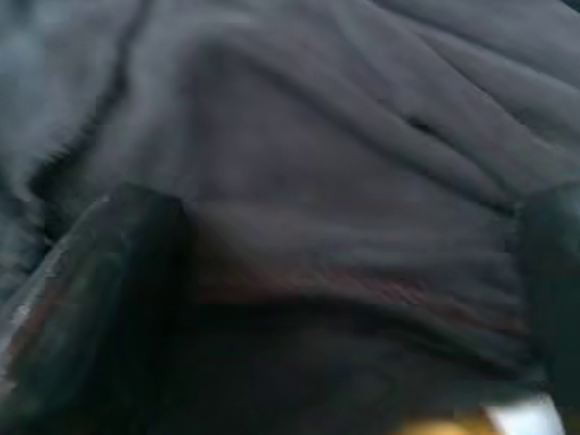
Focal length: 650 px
the black garment at [317, 112] depth (from camera) - 11.6 centimeters.
pixel [275, 232] depth (from camera) - 10.4 centimeters.
pixel [35, 199] depth (from camera) - 10.0 centimeters.
pixel [107, 168] depth (from camera) - 10.4 centimeters.
